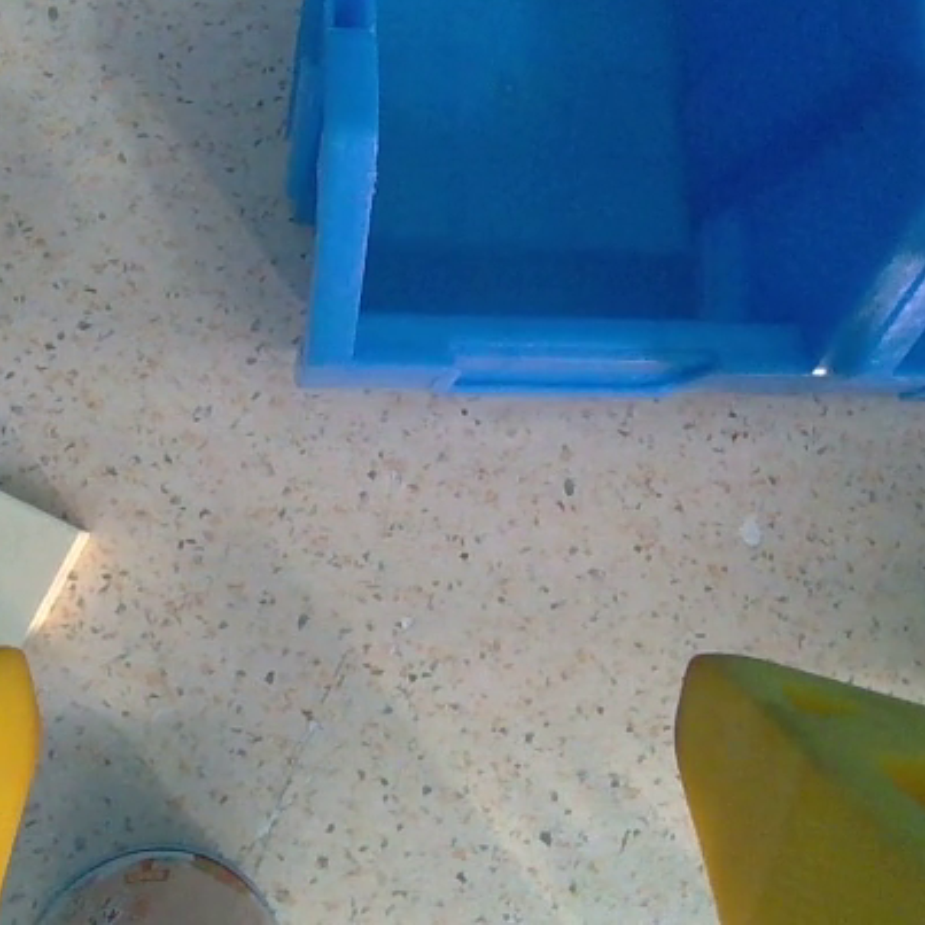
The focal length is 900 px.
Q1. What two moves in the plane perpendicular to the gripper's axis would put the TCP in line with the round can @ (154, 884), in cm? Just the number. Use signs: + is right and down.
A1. [-5.0, 14.4]

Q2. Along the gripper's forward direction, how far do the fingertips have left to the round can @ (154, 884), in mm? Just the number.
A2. 72

